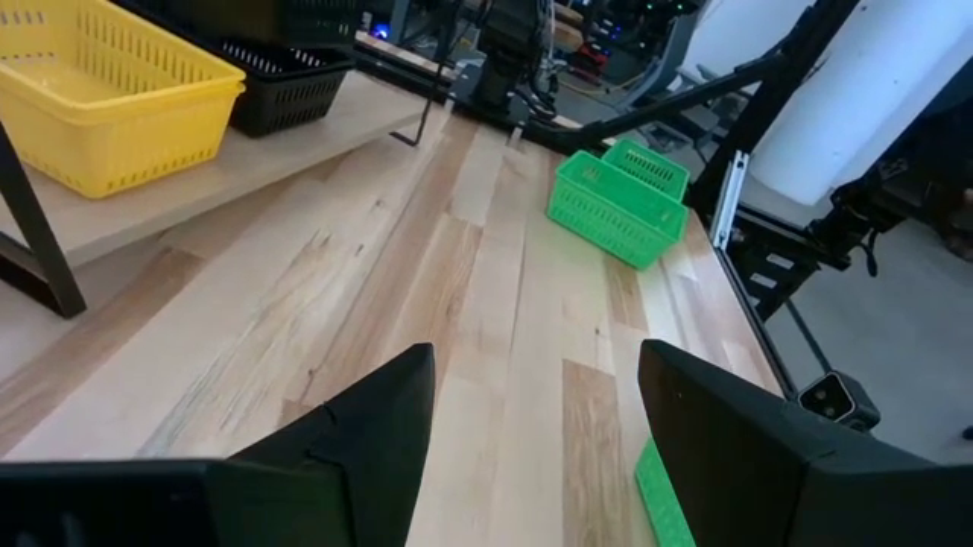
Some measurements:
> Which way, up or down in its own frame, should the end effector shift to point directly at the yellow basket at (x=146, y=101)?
up
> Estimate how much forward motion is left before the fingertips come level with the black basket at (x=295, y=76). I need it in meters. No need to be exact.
approximately 0.31 meters
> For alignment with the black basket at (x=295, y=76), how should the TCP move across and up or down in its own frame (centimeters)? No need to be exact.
left: 16 centimeters, then up: 7 centimeters
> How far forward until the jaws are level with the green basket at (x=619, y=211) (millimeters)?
approximately 428 millimeters
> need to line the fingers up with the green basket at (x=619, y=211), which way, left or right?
right
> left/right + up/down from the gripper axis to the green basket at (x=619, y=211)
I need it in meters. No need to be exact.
right: 0.13 meters, then down: 0.06 meters
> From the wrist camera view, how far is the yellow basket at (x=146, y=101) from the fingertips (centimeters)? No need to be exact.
approximately 27 centimeters
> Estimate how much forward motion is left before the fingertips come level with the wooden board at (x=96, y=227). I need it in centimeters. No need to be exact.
approximately 16 centimeters
